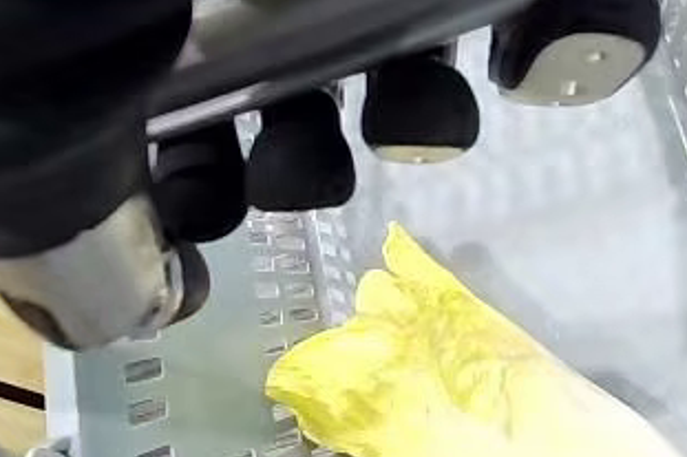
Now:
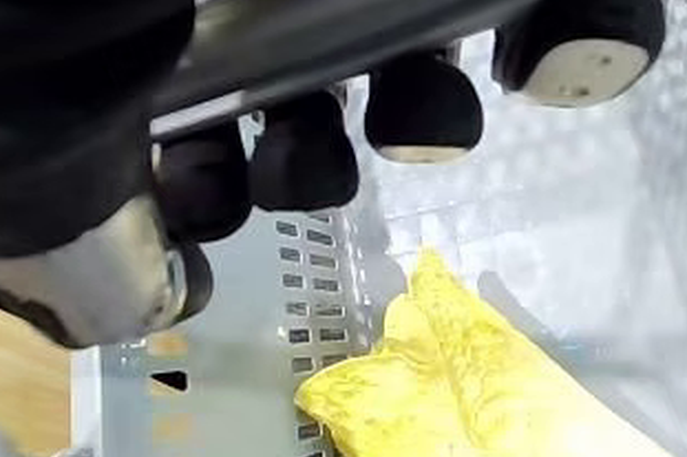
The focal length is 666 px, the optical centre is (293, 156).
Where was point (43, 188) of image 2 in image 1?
on the gripper
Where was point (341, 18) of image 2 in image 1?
on the gripper
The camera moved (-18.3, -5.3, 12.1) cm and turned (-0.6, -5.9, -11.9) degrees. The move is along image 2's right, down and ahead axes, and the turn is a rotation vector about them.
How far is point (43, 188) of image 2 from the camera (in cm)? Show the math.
Same point in image 1: it moves with the camera, so can't triangulate
Depth: about 6.6 cm
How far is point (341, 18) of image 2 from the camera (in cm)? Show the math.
Same point in image 1: it moves with the camera, so can't triangulate
Depth: about 8.2 cm
